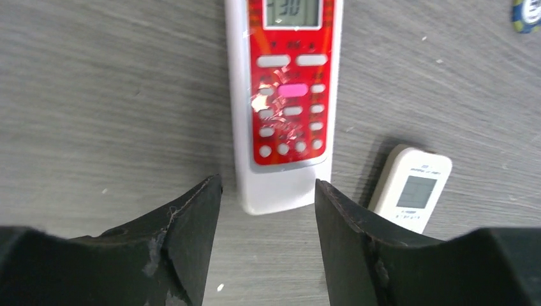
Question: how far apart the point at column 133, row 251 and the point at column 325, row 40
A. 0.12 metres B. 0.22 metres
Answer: A

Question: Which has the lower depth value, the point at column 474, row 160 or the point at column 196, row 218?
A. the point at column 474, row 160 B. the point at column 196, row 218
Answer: B

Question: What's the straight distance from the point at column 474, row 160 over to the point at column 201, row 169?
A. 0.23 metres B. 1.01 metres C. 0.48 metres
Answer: A

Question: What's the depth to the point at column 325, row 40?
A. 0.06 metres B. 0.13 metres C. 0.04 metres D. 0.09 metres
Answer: B

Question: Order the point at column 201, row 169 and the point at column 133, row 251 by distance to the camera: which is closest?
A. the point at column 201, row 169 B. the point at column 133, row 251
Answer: B

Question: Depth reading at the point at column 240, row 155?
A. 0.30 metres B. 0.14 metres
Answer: B

